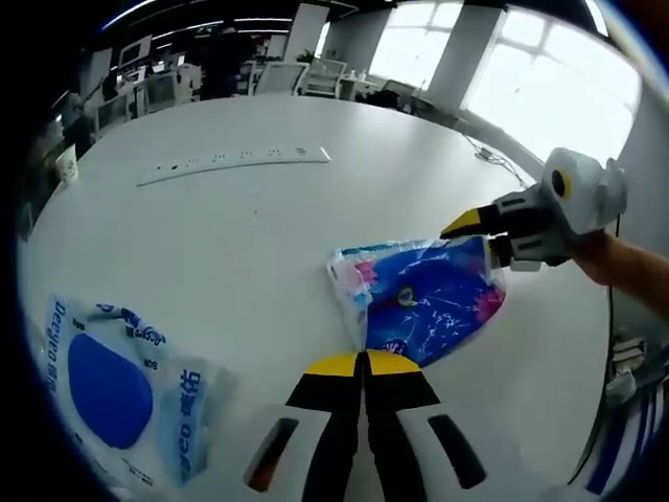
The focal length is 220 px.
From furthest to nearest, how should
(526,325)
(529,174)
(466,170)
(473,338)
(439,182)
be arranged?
1. (529,174)
2. (466,170)
3. (439,182)
4. (526,325)
5. (473,338)

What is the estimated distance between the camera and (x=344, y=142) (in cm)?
37.2

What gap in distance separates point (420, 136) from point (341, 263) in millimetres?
604

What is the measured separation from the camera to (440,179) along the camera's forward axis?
14.87 inches

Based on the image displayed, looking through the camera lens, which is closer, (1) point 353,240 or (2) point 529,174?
(1) point 353,240

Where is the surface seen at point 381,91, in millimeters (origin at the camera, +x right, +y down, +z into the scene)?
(286, -1856, 1966)

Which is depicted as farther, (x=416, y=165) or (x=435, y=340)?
(x=416, y=165)

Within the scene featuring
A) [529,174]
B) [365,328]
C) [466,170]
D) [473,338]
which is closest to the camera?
[365,328]

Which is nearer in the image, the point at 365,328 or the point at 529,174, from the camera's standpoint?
the point at 365,328

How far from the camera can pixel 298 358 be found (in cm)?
12.6

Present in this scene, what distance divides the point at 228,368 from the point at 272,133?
38.4cm

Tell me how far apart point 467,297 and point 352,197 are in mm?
170

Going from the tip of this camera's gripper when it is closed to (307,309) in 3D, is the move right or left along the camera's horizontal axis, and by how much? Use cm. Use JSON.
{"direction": "left", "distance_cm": 3.1}

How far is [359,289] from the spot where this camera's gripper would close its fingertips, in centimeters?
3.4

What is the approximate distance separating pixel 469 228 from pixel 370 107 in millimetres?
788

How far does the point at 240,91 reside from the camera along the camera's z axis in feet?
5.220

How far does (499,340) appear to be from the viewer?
0.172 m

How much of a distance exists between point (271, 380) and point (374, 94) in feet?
8.822

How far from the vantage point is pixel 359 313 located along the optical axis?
13.3cm

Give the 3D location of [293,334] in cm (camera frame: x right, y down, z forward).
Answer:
(-4.1, 5.1, 13.5)

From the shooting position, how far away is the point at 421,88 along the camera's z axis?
2.299 meters

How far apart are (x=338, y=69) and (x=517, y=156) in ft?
7.807

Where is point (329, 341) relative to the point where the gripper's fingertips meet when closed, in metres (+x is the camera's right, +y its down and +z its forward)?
(-0.015, 0.006, 0.015)

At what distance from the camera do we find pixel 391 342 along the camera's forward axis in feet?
0.420

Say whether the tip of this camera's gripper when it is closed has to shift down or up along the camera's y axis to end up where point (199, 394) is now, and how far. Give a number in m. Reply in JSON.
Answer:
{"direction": "down", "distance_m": 0.022}

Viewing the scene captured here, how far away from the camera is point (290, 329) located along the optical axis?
0.137 meters

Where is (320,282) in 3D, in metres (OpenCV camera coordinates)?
(-0.027, 0.020, 0.168)
